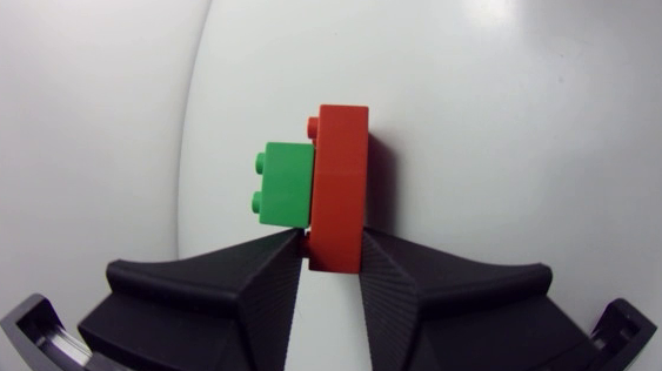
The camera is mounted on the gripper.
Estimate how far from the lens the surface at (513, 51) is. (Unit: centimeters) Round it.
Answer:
7 centimeters
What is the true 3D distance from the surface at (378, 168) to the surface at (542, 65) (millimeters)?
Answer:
84 millimeters
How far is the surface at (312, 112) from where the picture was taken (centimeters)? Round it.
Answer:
16 centimeters
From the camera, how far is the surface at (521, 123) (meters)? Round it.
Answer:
0.07 meters
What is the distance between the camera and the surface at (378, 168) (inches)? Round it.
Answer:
5 inches
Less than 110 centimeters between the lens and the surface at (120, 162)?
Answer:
yes
